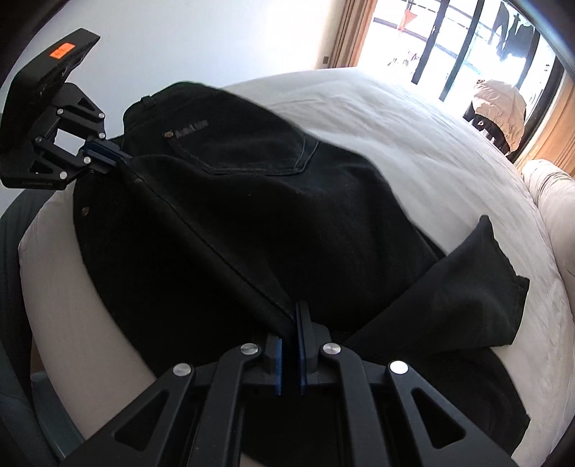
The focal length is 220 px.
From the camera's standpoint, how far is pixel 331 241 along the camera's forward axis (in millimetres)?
134

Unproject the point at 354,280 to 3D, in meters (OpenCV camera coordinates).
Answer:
(0.042, 0.020, 0.134)

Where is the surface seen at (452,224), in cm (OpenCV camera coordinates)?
(22.2, -3.2, 23.5)

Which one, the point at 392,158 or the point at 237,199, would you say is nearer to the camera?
the point at 237,199

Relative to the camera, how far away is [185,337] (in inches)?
4.74

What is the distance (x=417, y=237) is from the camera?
0.16m

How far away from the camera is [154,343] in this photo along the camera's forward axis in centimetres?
11.5

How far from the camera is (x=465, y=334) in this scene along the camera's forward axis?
132 millimetres

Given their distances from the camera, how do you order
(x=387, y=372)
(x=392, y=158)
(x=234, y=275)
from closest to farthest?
1. (x=387, y=372)
2. (x=234, y=275)
3. (x=392, y=158)

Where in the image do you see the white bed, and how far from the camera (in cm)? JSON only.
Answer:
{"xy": [413, 143], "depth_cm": 32.1}

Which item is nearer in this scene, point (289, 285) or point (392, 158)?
point (289, 285)

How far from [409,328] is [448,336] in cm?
5.0

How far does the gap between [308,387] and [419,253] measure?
14.0 centimetres

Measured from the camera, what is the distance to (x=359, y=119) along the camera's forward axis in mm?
322

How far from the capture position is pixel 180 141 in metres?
0.17

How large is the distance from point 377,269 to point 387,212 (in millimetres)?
47

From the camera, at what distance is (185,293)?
132mm

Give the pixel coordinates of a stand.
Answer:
[499,107]

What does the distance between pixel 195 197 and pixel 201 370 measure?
0.10 m
